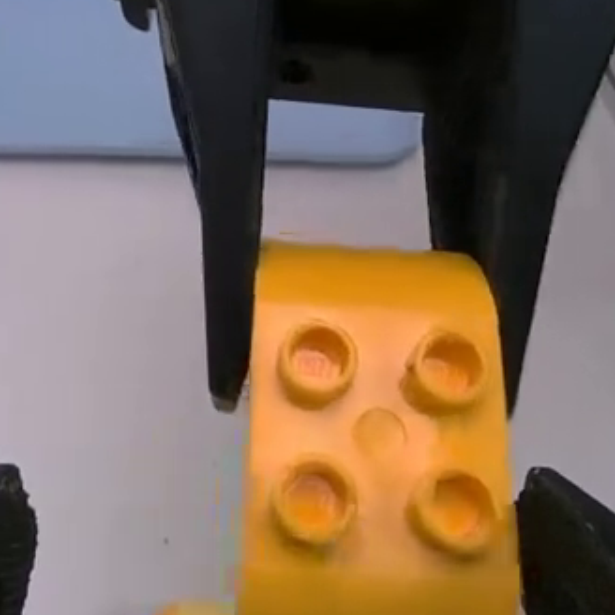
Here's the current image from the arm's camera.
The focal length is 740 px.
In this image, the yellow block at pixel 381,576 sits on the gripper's right.
